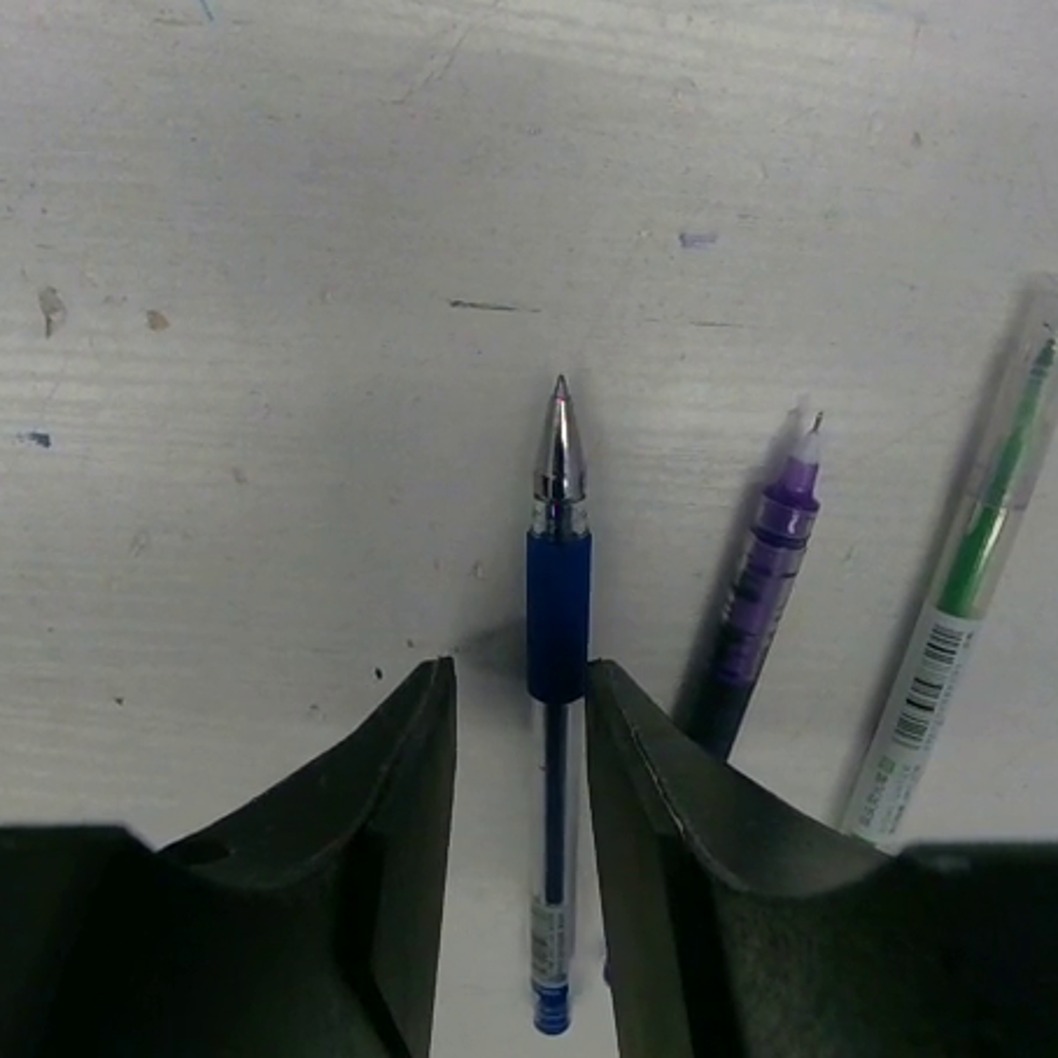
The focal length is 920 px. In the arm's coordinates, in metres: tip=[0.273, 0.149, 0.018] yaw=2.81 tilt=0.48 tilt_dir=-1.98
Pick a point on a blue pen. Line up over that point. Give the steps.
Blue pen: pixel (562, 530)
Where the gripper would land: (517, 628)
Offset right in the image: about 0.006 m
Offset up in the image: about 0.018 m
Image right, in the arm's axes = (cos(yaw), sin(yaw)) = (cos(2.81), sin(2.81)) = (-0.946, 0.326)
Image up, in the arm's axes = (-sin(yaw), cos(yaw)) = (-0.326, -0.946)
Move = offset right * image right + offset up * image up = 0.006 * (-0.946, 0.326) + 0.018 * (-0.326, -0.946) = (-0.012, -0.015) m
Goal = tip + move = (0.273, 0.149) + (-0.012, -0.015) = (0.261, 0.134) m
Distance to move = sqrt((-0.012)^2 + (-0.015)^2) = 0.019 m
Lined up before the move (within 0.02 m)? 0.019 < 0.02, so yes
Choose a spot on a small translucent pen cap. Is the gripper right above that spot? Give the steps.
Small translucent pen cap: pixel (1054, 313)
Where the gripper would land: (517, 628)
Offset right in the image: about 0.083 m
Offset up in the image: about 0.052 m
Image right, in the arm's axes = (cos(yaw), sin(yaw)) = (cos(2.81), sin(2.81)) = (-0.946, 0.326)
Image up, in the arm's axes = (-sin(yaw), cos(yaw)) = (-0.326, -0.946)
Move = offset right * image right + offset up * image up = 0.083 * (-0.946, 0.326) + 0.052 * (-0.326, -0.946) = (-0.095, -0.022) m
Goal = tip + move = (0.273, 0.149) + (-0.095, -0.022) = (0.178, 0.127) m
Distance to move = sqrt((-0.095)^2 + (-0.022)^2) = 0.098 m
Lined up (within 0.02 m)? 0.098 >= 0.02, so no
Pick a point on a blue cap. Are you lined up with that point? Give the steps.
Blue cap: pixel (551, 1000)
Where the gripper would land: (517, 628)
Offset right in the image: about 0.006 m
Offset up in the image: about -0.088 m
Image right, in the arm's axes = (cos(yaw), sin(yaw)) = (cos(2.81), sin(2.81)) = (-0.946, 0.326)
Image up, in the arm's axes = (-sin(yaw), cos(yaw)) = (-0.326, -0.946)
Move = offset right * image right + offset up * image up = 0.006 * (-0.946, 0.326) + (-0.088) * (-0.326, -0.946) = (0.023, 0.085) m
Goal = tip + move = (0.273, 0.149) + (0.023, 0.085) = (0.296, 0.234) m
Distance to move = sqrt(0.023^2 + 0.085^2) = 0.088 m
Lined up (within 0.02 m)? 0.088 >= 0.02, so no
